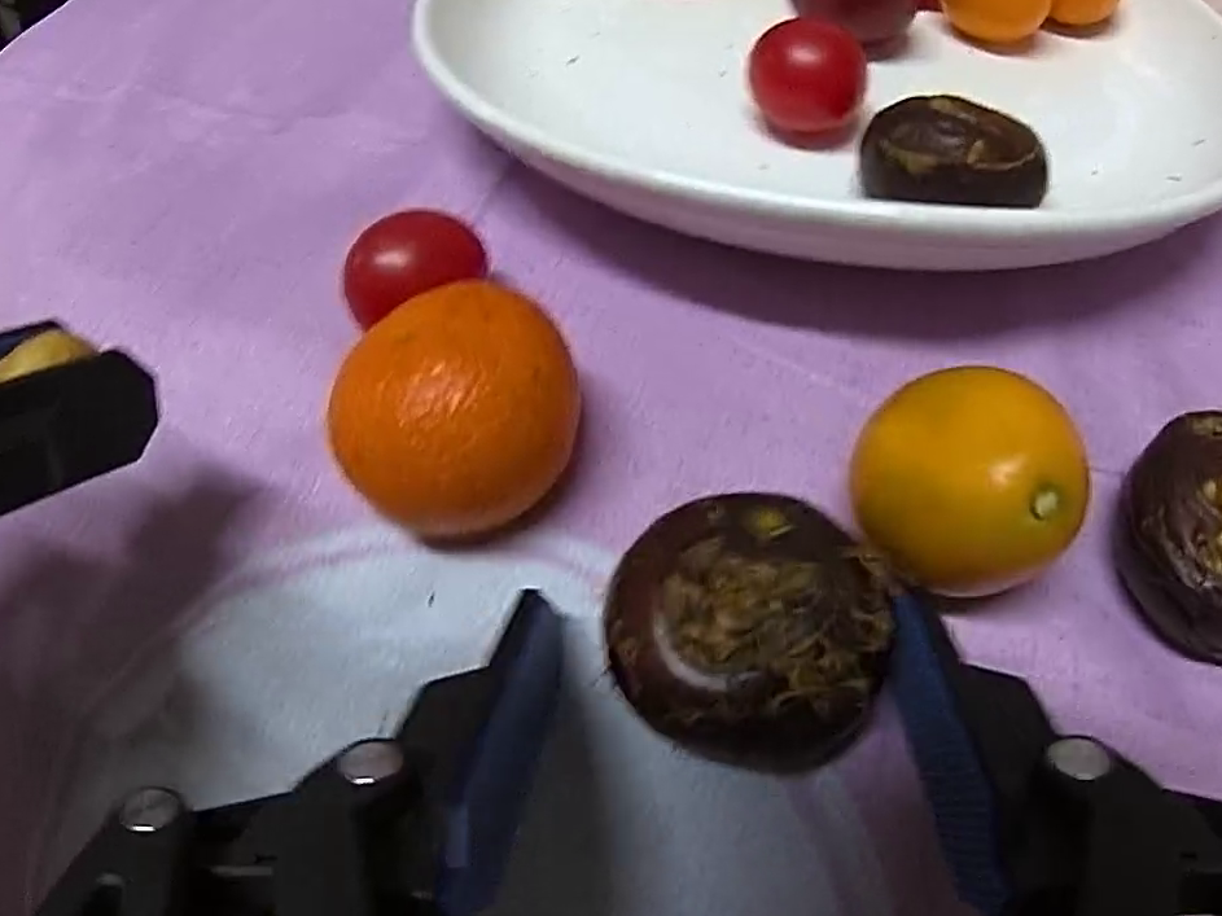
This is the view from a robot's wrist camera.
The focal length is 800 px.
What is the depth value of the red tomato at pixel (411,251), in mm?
146 millimetres.

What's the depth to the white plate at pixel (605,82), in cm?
21 centimetres.

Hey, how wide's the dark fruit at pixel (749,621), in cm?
4 centimetres.

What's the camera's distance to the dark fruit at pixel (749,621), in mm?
105 millimetres.

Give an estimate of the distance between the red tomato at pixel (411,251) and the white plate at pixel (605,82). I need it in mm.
95 millimetres.

